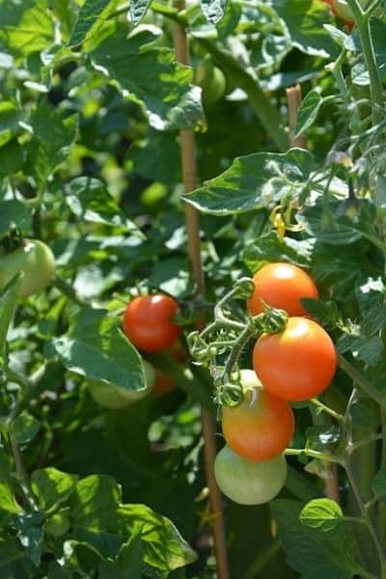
**Question:** Which one's longer overall, the green leaf seen at x=254, y=182 or the cluster of tomatoes?
**Answer:** The cluster of tomatoes.

**Question:** Longest side of the green tomato seen at x=249, y=477 — how long?
**Answer:** Approximately 5.0 cm.

**Question:** Looking at the picture, what's the actual width of the tomato seen at x=258, y=422?
**Answer:** Approximately 4.9 cm.

**Question:** Determine the physical width of the green leaf seen at x=254, y=182.
**Answer:** Approximately 3.8 cm.

**Question:** Taking depth into account, what's the distance between the cluster of tomatoes seen at x=272, y=388 and the green tomato seen at x=249, y=477?
**Answer:** Approximately 8.9 cm.

**Question:** please estimate depth for the tomato seen at x=258, y=422
**Answer:** Approximately 111.2 cm.

